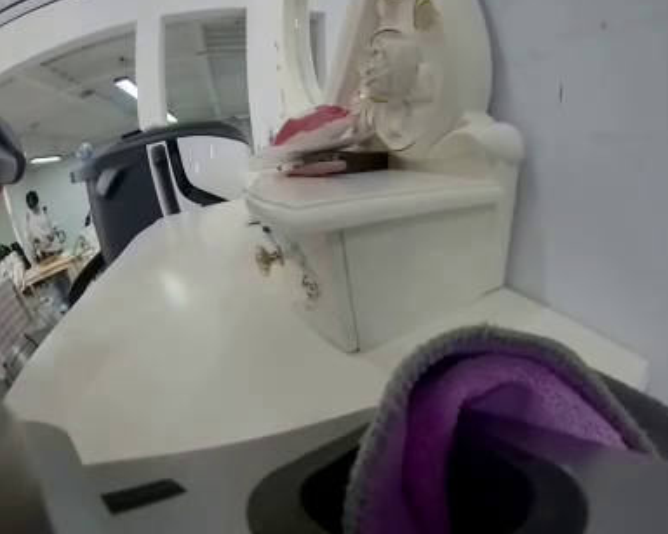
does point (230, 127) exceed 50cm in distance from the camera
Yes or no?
Yes
